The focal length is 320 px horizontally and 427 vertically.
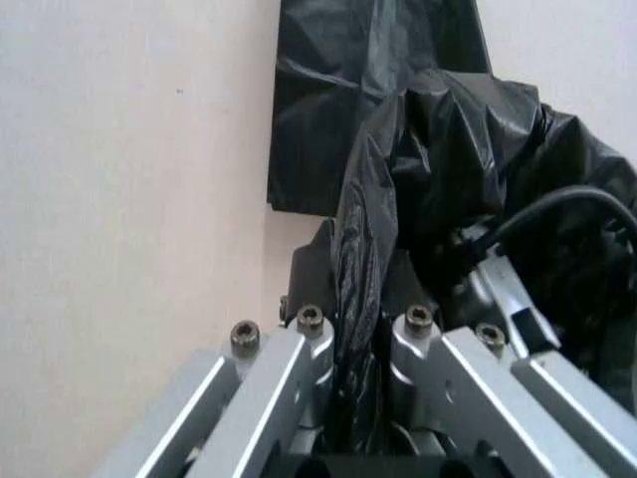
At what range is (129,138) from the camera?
1.306 ft

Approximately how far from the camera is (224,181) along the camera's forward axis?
0.434 meters

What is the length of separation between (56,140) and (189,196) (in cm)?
15.7

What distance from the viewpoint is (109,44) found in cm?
37.3

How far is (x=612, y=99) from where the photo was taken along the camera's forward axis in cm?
51.6

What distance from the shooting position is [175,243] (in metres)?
0.437

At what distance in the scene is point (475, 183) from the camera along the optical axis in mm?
135

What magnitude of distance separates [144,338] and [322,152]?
0.317 m

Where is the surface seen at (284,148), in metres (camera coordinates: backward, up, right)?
(-0.391, 0.084, -0.039)

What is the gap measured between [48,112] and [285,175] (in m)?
0.283

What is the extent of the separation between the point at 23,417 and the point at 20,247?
182 millimetres

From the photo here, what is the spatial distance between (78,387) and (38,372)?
5.0 centimetres

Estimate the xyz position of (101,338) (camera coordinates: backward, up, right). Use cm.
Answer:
(-43.8, -10.1, -29.7)

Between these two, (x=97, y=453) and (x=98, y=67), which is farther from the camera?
(x=97, y=453)

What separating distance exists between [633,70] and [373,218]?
0.661 metres

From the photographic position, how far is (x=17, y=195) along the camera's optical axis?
0.384m

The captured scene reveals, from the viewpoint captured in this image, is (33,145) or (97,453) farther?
(97,453)

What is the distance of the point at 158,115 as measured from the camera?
399 mm

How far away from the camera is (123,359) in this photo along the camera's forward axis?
450mm

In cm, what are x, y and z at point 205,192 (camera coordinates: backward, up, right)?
(-43.2, 4.8, -15.0)
